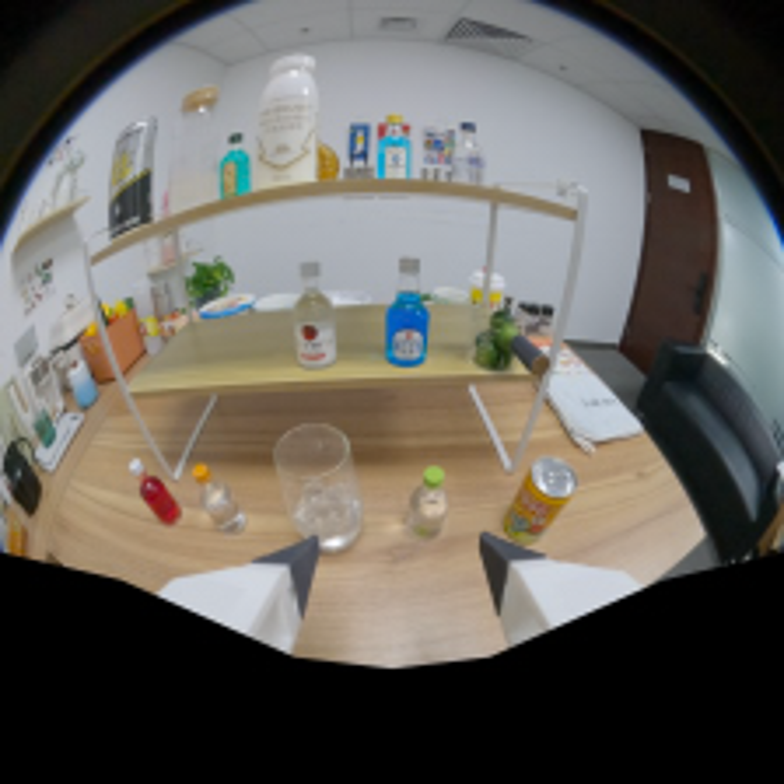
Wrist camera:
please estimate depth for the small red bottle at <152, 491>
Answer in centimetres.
25.6 centimeters.

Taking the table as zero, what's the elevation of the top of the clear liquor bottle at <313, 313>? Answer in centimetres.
24.9 centimeters.

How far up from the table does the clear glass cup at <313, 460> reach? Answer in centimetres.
13.4 centimeters.

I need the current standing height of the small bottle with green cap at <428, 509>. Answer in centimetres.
10.4 centimeters.

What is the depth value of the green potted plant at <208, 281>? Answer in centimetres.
120.1 centimeters.

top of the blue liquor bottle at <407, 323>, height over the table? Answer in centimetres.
25.2 centimeters.

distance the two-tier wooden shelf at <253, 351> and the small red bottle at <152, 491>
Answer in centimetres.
21.0 centimeters.

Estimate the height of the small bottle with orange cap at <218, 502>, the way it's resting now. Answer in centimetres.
9.8 centimeters.

